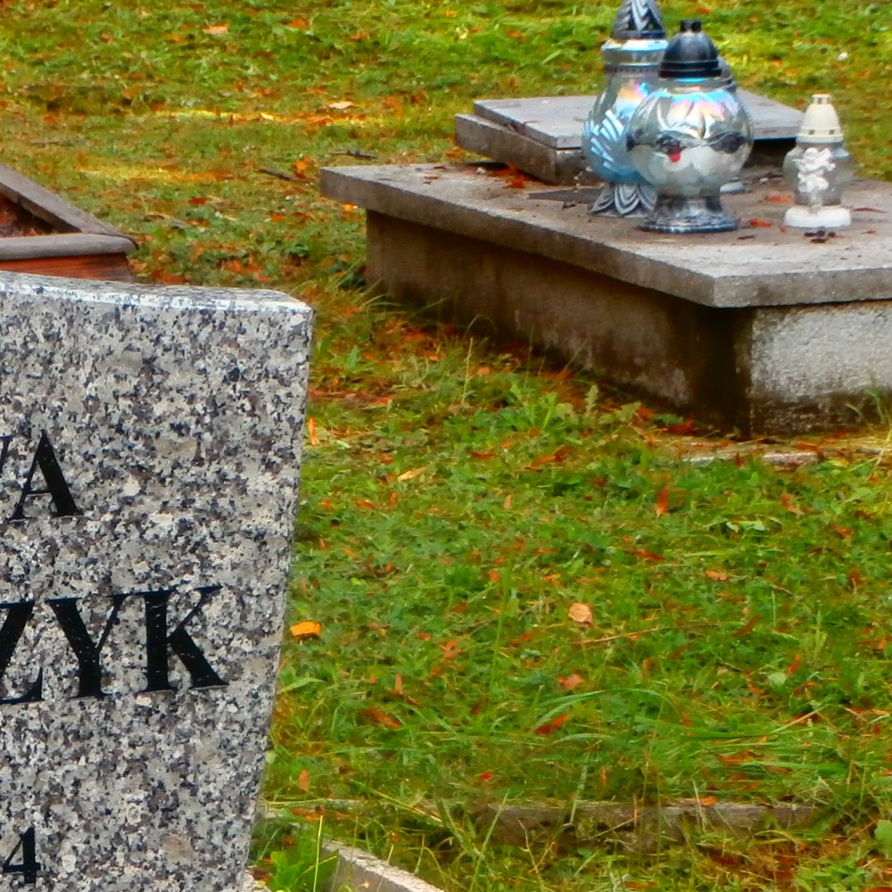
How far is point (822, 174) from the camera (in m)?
7.306
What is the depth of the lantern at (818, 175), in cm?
735.6
